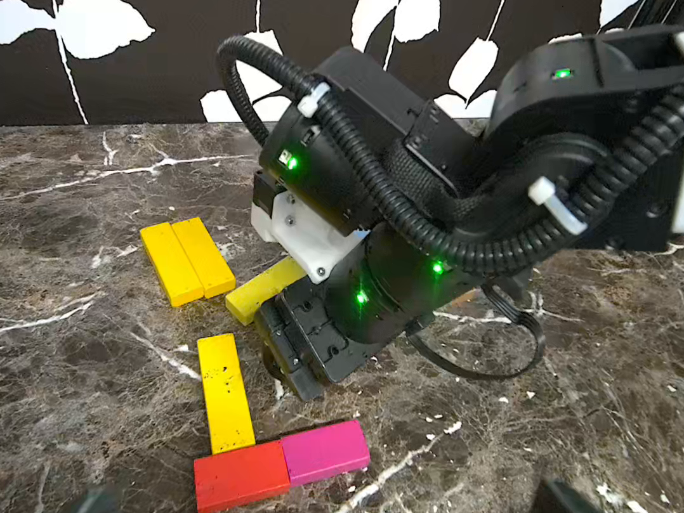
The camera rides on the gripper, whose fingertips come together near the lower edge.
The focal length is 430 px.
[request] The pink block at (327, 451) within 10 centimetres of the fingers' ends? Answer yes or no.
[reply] No.
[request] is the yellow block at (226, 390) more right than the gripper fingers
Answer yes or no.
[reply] No.
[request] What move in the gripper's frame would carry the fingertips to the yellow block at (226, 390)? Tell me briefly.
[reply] You'd move 6.9 centimetres left, 13.8 centimetres down and 18.2 centimetres forward.
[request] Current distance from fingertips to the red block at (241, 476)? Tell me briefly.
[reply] The fingertips are 20.9 centimetres from the red block at (241, 476).
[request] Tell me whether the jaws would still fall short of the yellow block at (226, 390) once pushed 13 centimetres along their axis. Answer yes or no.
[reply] Yes.
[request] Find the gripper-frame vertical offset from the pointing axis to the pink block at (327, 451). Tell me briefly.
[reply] The gripper should go 16.0 centimetres down.
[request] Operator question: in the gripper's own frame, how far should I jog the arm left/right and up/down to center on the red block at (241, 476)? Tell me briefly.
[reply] Move the gripper 5.1 centimetres left and 15.7 centimetres down.
